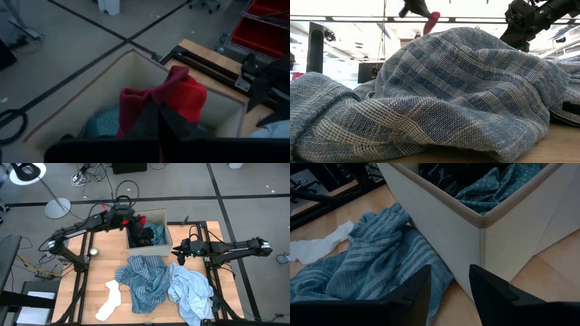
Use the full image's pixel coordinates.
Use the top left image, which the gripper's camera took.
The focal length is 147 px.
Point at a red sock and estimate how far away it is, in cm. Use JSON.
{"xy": [174, 97], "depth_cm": 9.8}
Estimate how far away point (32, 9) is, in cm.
233.7
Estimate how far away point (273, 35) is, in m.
1.624
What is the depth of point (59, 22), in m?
2.149
